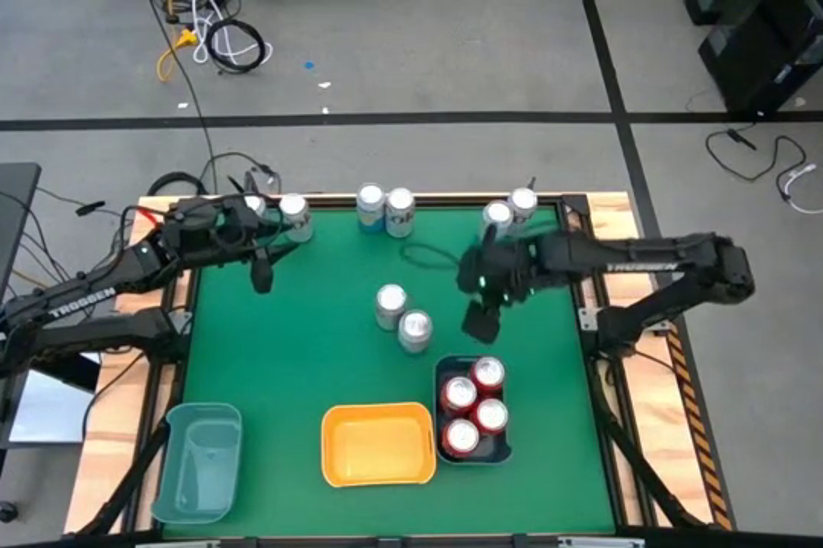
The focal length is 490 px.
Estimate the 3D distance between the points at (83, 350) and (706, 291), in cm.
97.4
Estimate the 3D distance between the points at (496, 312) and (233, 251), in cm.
45.8
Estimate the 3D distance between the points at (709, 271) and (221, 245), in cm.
72.2
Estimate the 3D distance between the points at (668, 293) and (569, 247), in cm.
24.6
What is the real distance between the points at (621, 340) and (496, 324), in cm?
26.7
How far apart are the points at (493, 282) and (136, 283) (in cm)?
54.3
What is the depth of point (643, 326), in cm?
86.3
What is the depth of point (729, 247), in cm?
68.8
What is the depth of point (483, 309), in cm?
83.3
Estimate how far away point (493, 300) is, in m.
0.82
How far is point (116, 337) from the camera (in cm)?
84.9
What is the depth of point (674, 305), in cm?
77.0
